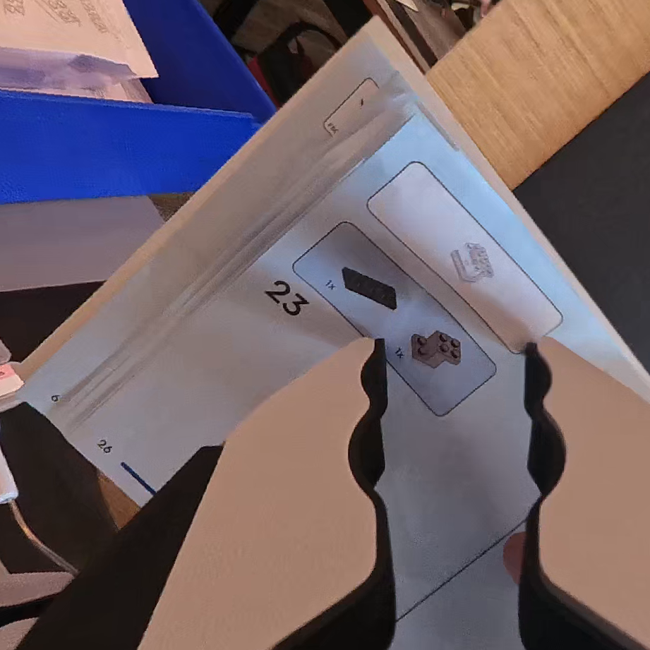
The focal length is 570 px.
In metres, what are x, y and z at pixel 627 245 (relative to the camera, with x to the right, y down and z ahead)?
(0.070, -0.018, 0.120)

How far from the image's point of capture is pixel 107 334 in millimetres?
157

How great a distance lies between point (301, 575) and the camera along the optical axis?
0.072 m

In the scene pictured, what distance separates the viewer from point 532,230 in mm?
116

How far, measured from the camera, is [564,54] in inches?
4.68

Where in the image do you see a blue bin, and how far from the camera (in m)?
[1, 144], 0.353 m

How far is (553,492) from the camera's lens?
77 millimetres

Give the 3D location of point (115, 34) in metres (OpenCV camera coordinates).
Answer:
(-0.119, -0.175, 0.413)

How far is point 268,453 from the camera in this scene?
9.5 cm

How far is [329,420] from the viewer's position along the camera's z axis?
0.332ft

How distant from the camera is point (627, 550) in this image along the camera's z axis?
2.57 inches
